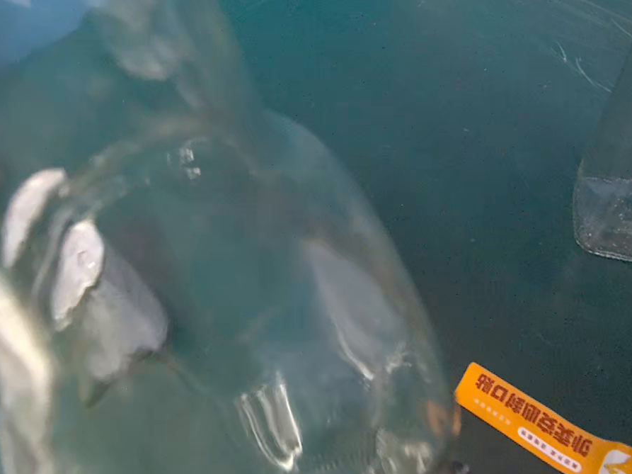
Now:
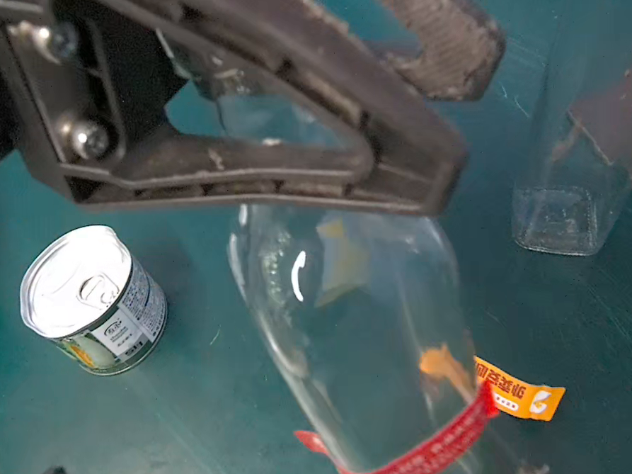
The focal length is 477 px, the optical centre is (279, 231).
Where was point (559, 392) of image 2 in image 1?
out of view
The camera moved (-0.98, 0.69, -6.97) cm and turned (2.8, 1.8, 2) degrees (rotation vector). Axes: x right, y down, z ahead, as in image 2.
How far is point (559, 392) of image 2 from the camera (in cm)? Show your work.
Same point in image 1: out of view, so can't triangulate
Estimated depth ~ 26.5 cm
